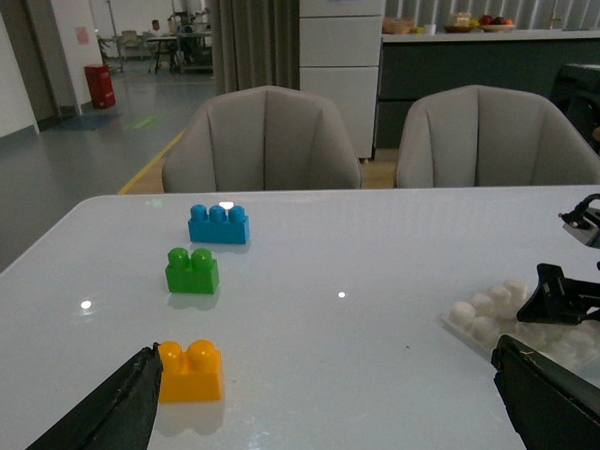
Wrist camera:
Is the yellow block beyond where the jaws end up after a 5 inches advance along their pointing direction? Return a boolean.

true

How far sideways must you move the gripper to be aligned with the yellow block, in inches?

left by 3.6 inches

